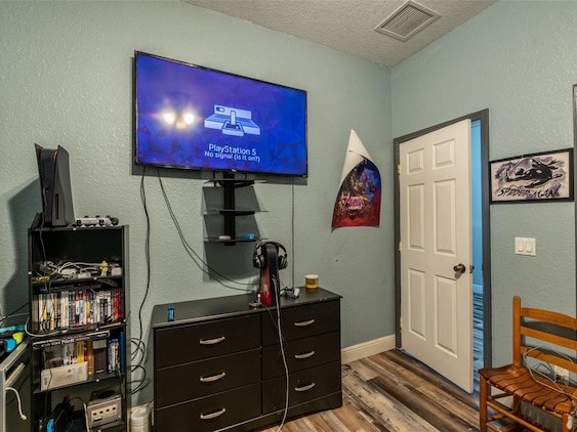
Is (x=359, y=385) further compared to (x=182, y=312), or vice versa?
(x=359, y=385)

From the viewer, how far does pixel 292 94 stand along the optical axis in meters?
2.40

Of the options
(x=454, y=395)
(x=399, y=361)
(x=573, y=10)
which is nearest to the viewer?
(x=573, y=10)

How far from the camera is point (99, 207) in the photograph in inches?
74.4

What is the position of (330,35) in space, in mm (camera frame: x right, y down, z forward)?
(362, -1547, 2478)

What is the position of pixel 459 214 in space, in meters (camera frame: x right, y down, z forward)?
(1.36, -0.01, 2.27)

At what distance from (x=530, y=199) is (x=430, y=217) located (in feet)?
2.43

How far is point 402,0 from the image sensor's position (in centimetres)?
206

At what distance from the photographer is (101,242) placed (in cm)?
183

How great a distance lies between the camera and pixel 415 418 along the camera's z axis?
1.95 m

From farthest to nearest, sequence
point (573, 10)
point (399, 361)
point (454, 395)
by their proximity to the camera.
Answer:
point (399, 361) → point (454, 395) → point (573, 10)

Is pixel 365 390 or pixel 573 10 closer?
pixel 573 10

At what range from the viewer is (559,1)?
1756 millimetres

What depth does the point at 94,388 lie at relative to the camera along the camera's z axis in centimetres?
186

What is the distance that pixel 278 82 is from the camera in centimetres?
243

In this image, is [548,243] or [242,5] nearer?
[548,243]

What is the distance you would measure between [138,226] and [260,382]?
1.30 meters

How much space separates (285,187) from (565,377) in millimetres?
2196

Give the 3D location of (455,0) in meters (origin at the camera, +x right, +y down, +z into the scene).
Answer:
(1.20, -1.55, 2.06)

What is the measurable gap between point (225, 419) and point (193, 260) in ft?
3.38

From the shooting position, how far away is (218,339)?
1.77 metres

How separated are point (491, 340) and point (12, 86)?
355cm

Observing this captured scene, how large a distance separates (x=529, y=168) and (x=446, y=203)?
61cm
